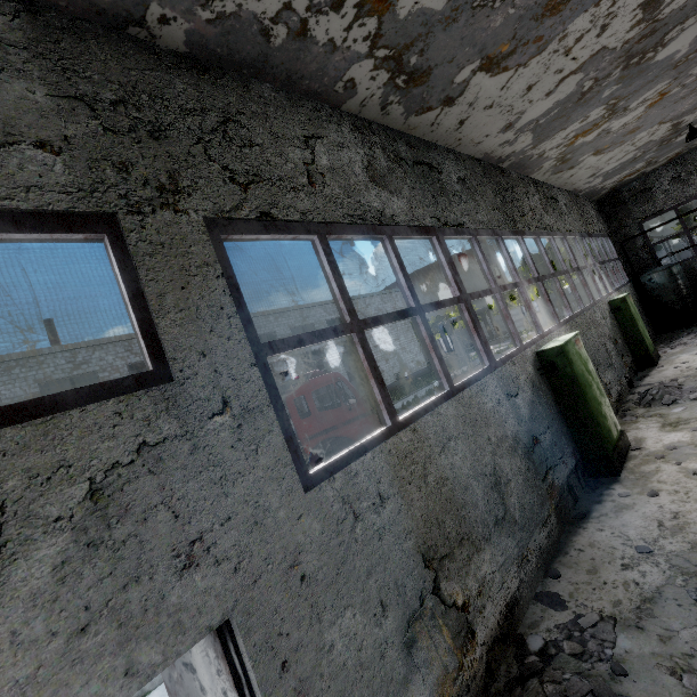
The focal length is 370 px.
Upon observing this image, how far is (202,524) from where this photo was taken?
2417 millimetres

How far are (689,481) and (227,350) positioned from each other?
6949 mm

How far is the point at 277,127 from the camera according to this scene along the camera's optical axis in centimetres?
415

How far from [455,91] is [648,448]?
7280 mm

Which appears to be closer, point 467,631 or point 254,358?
point 254,358

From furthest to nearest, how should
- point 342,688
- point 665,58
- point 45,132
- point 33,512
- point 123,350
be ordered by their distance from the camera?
point 123,350 > point 665,58 > point 342,688 > point 45,132 > point 33,512

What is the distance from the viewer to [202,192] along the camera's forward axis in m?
3.22

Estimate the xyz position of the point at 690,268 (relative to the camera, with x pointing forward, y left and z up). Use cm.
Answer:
(1634, -1528, 357)

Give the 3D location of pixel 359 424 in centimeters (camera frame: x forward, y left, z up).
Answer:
(1061, -33, -221)

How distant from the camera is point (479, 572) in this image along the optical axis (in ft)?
13.3

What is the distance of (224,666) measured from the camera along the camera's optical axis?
247 centimetres

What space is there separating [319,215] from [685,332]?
17682 mm

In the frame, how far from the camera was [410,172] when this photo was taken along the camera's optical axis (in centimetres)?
593

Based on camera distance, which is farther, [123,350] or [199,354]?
[123,350]

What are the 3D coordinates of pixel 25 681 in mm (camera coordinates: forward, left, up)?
(1732, 1527, -1575)

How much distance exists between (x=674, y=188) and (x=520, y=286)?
14.8 metres

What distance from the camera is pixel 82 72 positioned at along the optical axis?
2.84 meters

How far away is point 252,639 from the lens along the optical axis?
2.40 meters

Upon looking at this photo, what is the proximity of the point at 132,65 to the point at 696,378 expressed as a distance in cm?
1307

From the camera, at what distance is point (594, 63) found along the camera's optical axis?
645 centimetres

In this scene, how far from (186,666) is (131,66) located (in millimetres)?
4928

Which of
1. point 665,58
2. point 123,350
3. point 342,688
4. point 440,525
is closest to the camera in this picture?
point 342,688
